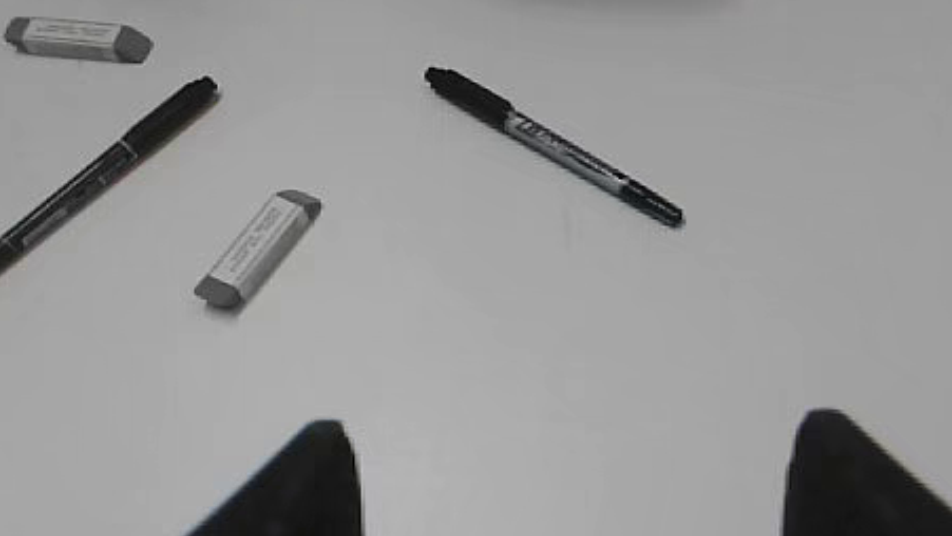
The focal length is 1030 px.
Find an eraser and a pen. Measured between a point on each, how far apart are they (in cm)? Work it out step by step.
Eraser: pixel (286, 216), depth ~ 42.2 cm
Pen: pixel (461, 89), depth ~ 46.4 cm
Gap in the image plane ~ 8.9 cm
Depth gap = 46.4 - 42.2 = 4.2 cm
Total distance = sqrt(gap in the image plane**2 + depth gap**2) = sqrt(8.9**2 + 4.2**2) = 9.8 cm
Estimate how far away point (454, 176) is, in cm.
44.6
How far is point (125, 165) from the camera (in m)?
0.45
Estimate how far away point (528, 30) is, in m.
0.49
